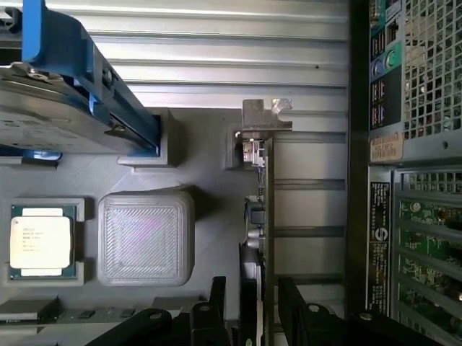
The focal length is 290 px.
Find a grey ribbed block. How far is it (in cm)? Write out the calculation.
Location: (144, 233)
Opposite edges: (98, 237), (193, 237)
Size in the image = 193 - 98 = 95 px
Actual size ~ 2.8 cm
Depth = focal length * actual size / size in the image = 290 * 2.8 / 95 = 8.5 cm
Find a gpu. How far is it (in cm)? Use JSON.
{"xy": [261, 215], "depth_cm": 15.6}
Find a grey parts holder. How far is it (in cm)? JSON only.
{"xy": [195, 155], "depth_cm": 22.7}
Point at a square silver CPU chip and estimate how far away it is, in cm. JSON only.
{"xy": [42, 242], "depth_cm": 20.2}
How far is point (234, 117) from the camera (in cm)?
23.1
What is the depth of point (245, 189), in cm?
22.8
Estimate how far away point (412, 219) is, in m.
0.22
